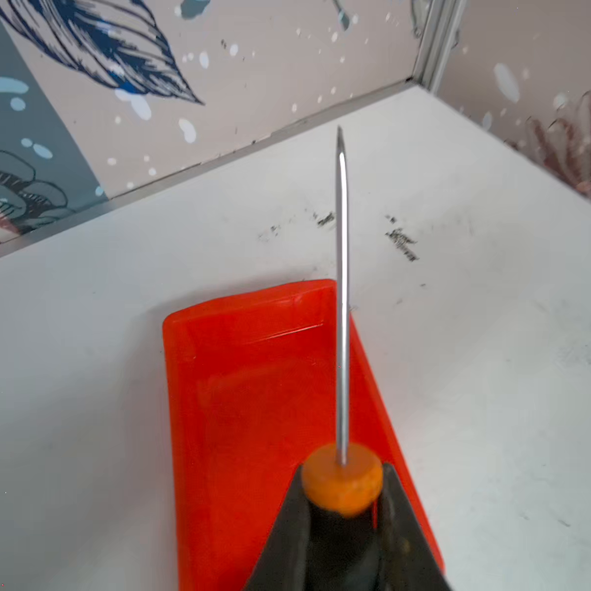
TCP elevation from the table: 6.9 inches
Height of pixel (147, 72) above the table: 3.5 inches
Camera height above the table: 11.1 inches
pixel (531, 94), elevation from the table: 1.8 inches
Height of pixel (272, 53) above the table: 3.0 inches
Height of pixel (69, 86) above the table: 3.6 inches
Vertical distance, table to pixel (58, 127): 2.5 inches
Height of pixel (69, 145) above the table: 1.8 inches
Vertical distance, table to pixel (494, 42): 3.1 inches
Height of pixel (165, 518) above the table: 0.0 inches
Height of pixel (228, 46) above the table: 3.7 inches
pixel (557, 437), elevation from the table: 0.0 inches
